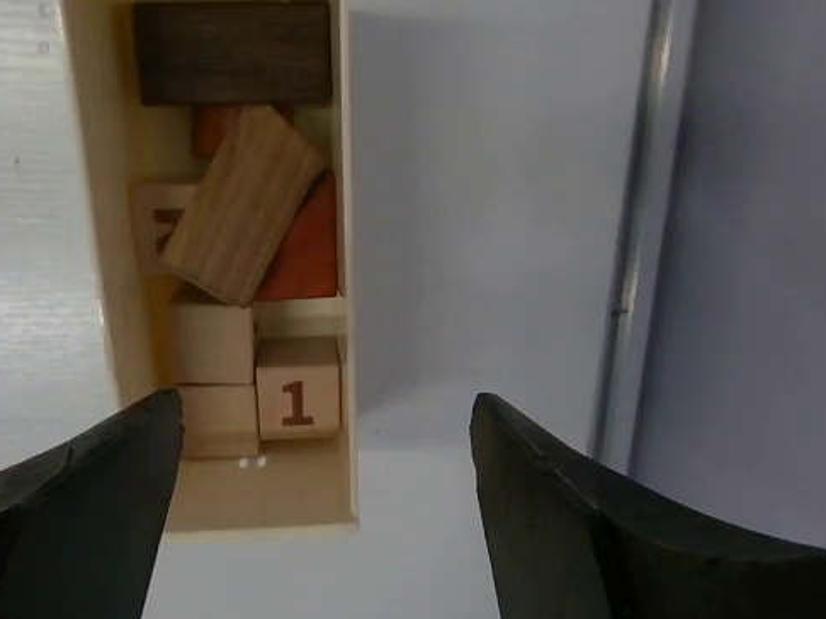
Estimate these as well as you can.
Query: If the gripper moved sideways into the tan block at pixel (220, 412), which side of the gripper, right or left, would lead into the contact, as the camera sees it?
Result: left
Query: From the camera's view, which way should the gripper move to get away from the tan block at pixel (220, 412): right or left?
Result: right
